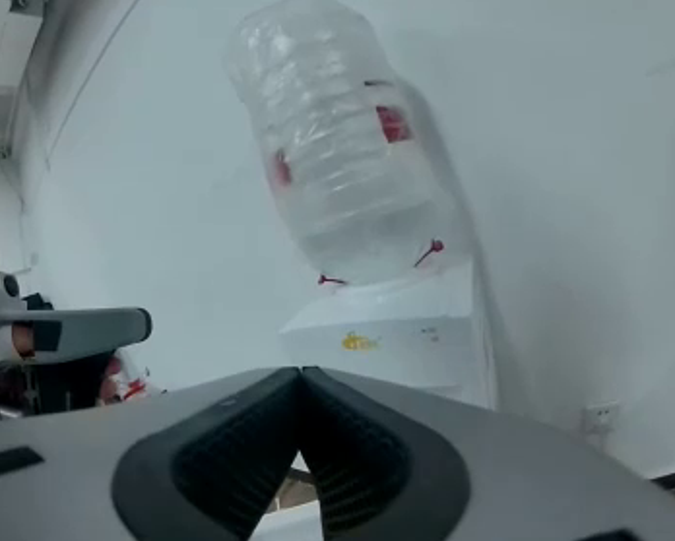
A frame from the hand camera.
Camera-to-pixel (142, 365) range? Use meters.
Answer:
That's 1.503 metres.
Which of these is closer to the viewer: pixel (509, 264) or pixel (245, 171)?
Answer:
Pixel (509, 264), it seems.
Is pixel (156, 286) or pixel (359, 311) the nearer one?
Answer:
Closer: pixel (359, 311)
How much farther than pixel (216, 214) is pixel (55, 284) from the camera? Use meters.
Answer:
1.384 metres behind.
Find the real distance, not the image one, between pixel (142, 365) and pixel (156, 286). Use meters.
Answer:
About 0.681 metres, straight-line.
